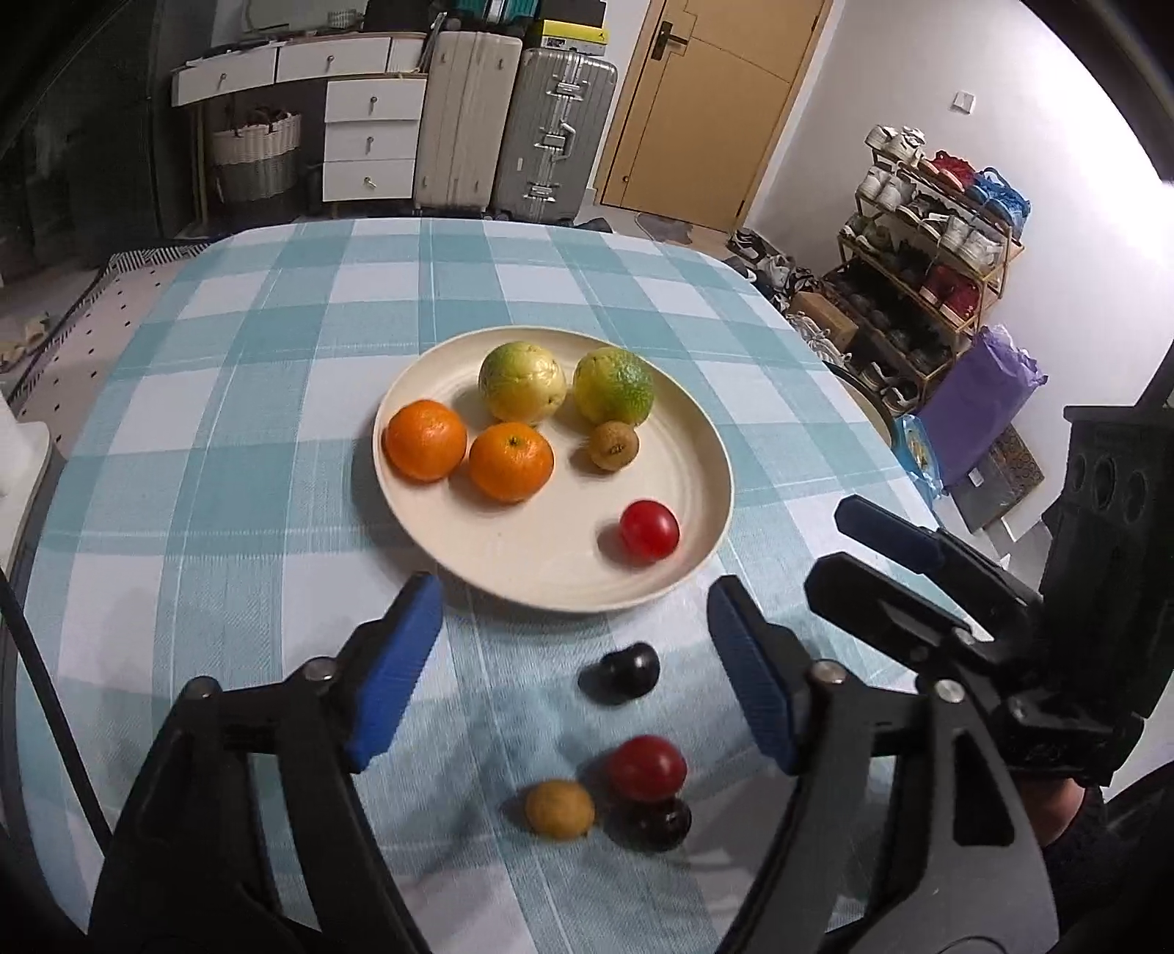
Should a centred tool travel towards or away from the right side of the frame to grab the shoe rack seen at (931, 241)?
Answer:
towards
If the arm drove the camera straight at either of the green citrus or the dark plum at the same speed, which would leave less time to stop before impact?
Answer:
the dark plum
